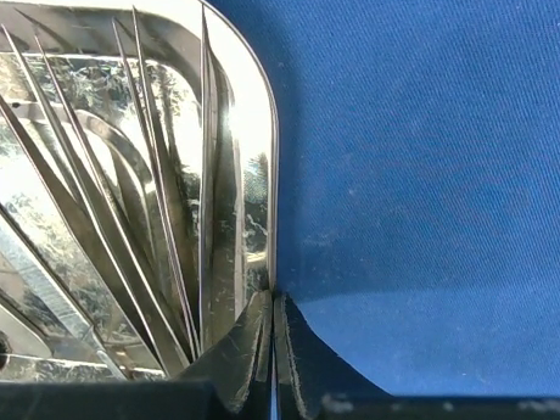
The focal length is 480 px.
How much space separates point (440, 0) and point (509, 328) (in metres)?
0.100

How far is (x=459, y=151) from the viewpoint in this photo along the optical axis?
12.0 centimetres

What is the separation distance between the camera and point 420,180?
12.6 cm

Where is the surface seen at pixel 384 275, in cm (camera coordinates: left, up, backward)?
(-3.1, -2.0, -14.3)

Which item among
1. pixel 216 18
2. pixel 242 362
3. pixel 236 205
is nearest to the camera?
pixel 242 362

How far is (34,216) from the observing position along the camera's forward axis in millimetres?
142

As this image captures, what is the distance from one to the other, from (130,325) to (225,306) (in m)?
0.036

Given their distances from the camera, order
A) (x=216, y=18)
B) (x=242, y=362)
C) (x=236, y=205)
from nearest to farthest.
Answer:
(x=242, y=362), (x=216, y=18), (x=236, y=205)

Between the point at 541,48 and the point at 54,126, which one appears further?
the point at 54,126

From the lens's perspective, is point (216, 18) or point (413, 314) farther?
point (413, 314)

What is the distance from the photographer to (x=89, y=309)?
0.160 metres

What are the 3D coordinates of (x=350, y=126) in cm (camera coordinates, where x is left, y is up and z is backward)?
(-1.7, 2.1, -12.0)

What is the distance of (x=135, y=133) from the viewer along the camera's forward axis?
12.6cm

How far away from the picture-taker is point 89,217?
14.0 cm

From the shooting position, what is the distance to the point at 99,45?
4.51 inches

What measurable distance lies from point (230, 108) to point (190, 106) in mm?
10

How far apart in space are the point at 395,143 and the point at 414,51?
22 millimetres

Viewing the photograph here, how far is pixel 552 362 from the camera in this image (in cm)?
15.3

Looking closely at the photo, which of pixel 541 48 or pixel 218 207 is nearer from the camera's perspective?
pixel 541 48

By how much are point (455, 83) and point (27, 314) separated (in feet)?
0.508

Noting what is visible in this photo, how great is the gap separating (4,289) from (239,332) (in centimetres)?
10.2

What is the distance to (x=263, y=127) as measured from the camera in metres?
0.119

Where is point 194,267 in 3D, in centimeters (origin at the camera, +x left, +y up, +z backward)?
(2.6, -1.7, -14.4)
